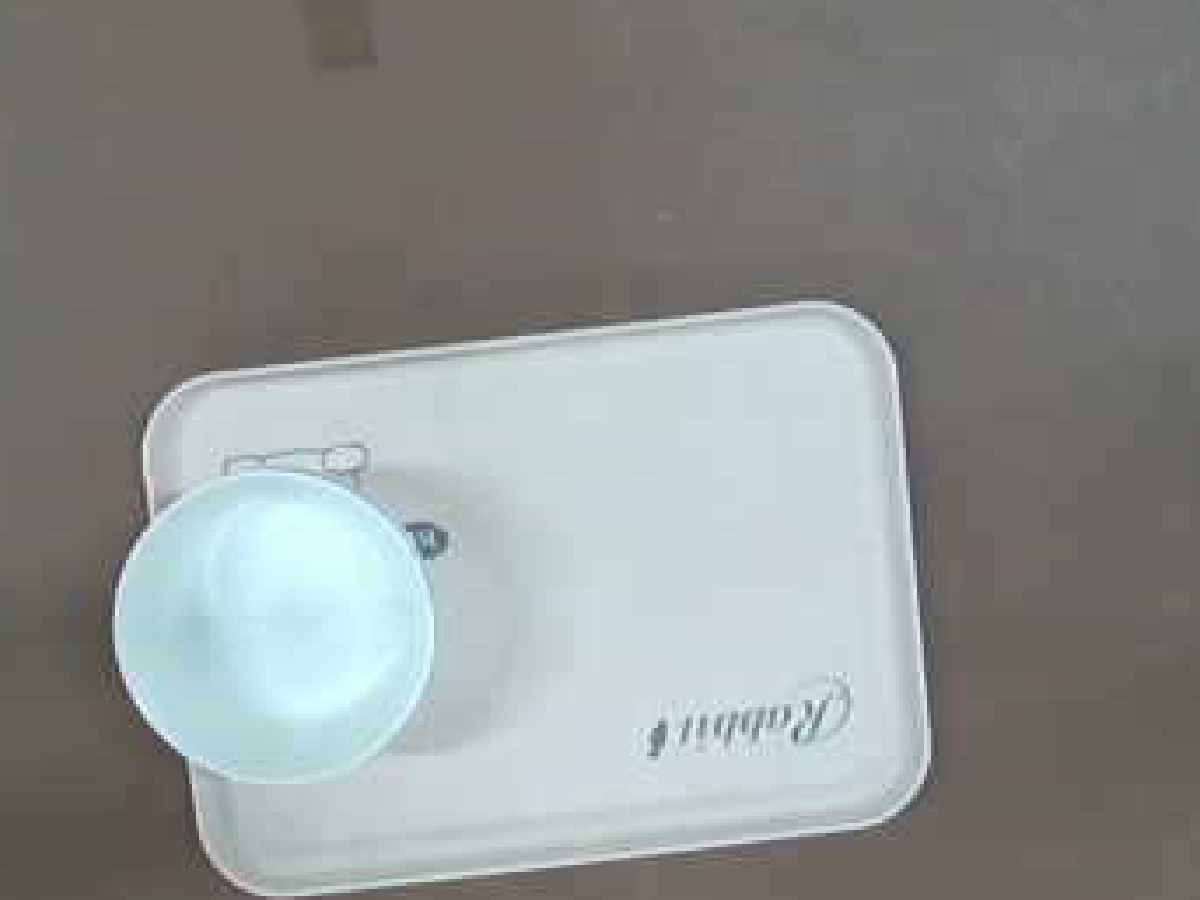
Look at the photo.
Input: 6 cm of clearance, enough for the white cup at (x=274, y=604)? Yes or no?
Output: No.
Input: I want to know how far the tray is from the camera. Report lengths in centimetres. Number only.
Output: 55.5
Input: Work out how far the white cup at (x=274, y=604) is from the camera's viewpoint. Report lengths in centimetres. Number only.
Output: 54.1
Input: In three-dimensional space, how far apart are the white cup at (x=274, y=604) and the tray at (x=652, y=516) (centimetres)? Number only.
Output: 15.6
